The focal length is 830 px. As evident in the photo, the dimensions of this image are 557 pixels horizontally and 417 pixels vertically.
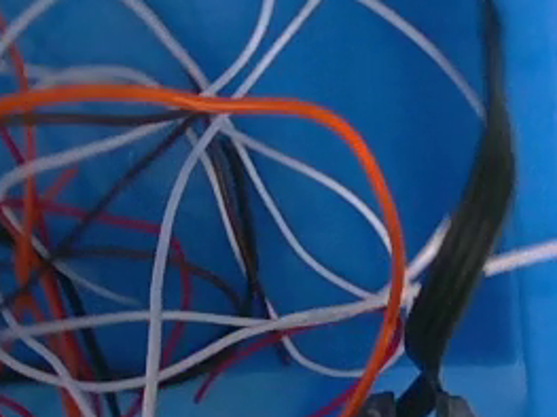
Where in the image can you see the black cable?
[471,202]

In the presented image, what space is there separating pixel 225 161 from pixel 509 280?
77 mm

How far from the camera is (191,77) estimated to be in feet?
0.704

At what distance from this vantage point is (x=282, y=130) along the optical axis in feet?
0.693

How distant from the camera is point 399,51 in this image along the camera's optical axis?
201 mm

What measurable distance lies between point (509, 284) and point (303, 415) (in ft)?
0.215

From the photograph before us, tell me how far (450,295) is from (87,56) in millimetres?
117

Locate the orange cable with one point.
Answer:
[365,157]

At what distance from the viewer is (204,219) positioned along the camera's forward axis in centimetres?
22.0

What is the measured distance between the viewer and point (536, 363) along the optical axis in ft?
0.623

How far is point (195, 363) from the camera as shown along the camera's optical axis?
0.734ft

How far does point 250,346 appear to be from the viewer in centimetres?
22.2

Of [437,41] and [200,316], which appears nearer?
[437,41]

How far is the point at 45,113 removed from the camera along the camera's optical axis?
228mm

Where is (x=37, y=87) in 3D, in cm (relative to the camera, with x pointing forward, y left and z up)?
(22.8, 6.0, 3.0)

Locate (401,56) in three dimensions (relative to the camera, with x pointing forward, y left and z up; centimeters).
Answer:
(20.1, -3.0, 3.7)

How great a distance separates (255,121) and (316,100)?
0.055 feet

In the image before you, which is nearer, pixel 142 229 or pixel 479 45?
pixel 479 45
